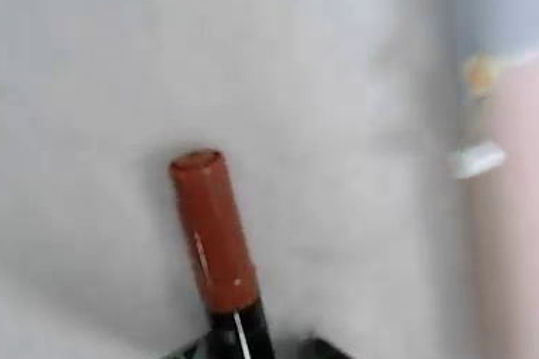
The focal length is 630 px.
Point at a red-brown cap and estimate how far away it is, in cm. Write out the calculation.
Pixel: (214, 231)
Opposite edges: (192, 151), (234, 310)
Apparent span = √((234 − 192)² + (310 − 151)²) = 164 px
Real span ≈ 3.3 cm
Depth = focal length × real span / apparent span = 630 × 3.3 / 164 = 12.7 cm
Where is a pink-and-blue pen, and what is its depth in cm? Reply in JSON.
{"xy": [508, 185], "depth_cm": 11.7}
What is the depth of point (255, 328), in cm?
13.0
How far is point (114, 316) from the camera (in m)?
0.14
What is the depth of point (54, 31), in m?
0.10
